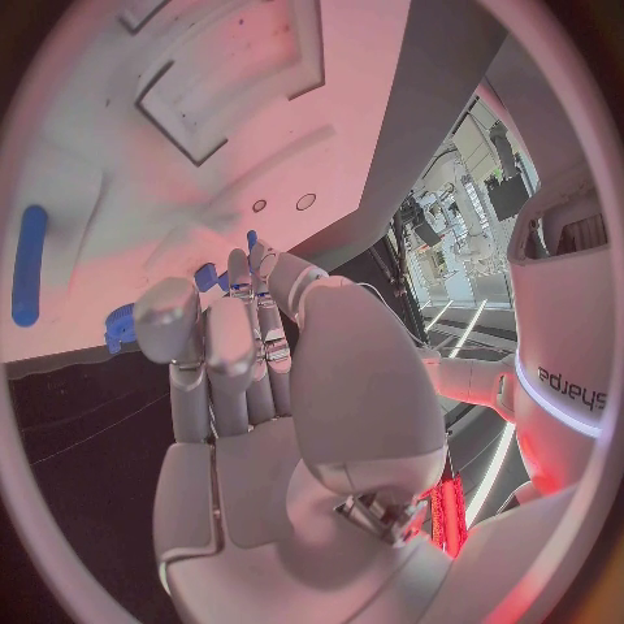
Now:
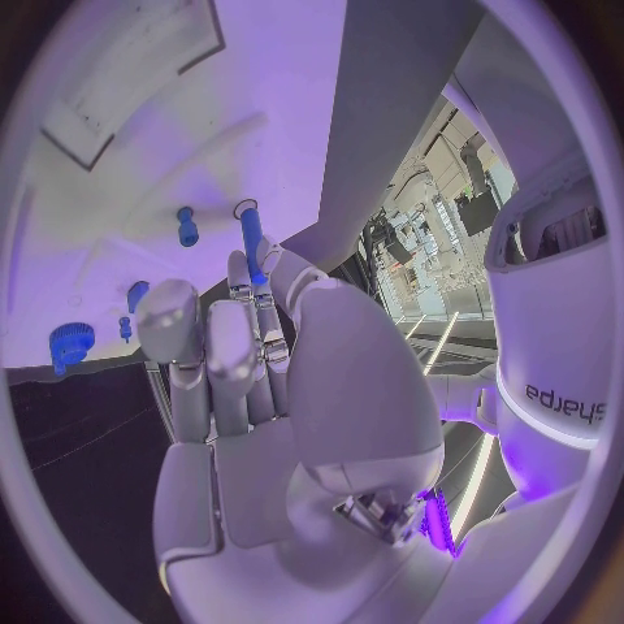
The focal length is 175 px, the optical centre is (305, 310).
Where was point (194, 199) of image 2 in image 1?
[268, 193]
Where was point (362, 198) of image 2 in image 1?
[397, 187]
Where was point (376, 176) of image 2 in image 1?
[411, 168]
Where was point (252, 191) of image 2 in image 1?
[314, 187]
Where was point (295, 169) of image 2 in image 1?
[348, 168]
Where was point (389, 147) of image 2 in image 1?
[424, 145]
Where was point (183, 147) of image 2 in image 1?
[270, 152]
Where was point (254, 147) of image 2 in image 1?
[321, 152]
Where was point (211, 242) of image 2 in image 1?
[273, 228]
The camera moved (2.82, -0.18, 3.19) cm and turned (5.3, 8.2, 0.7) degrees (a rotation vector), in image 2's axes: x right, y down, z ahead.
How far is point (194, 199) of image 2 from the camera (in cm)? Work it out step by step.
Same point in image 1: (268, 193)
Lens distortion: too large to triangulate
Depth ≈ 9.8 cm
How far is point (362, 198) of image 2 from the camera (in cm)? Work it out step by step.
Same point in image 1: (397, 187)
Lens distortion: too large to triangulate
Depth ≈ 25.6 cm
